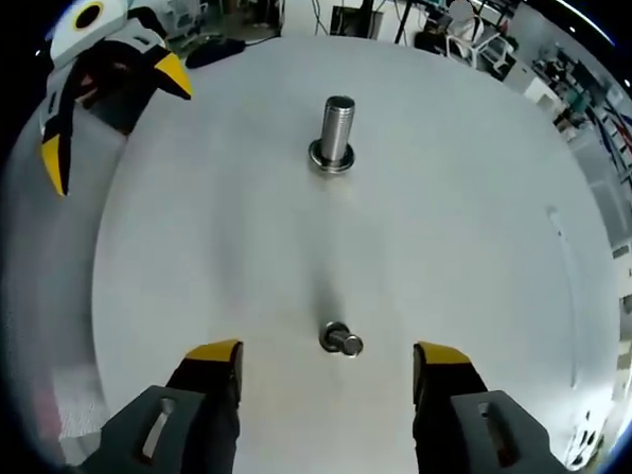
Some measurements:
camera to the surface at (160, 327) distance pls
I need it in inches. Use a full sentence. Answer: The range from the camera to the surface at (160, 327) is 5.2 inches.
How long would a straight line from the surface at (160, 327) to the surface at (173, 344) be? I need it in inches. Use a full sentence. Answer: Between the surface at (160, 327) and the surface at (173, 344), the distance is 0.7 inches.
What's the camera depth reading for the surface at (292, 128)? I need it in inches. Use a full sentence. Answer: The range from the camera to the surface at (292, 128) is 8.1 inches.
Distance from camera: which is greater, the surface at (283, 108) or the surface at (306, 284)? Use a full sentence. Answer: As for the surface at (283, 108) and the surface at (306, 284), the farther away is the surface at (283, 108).
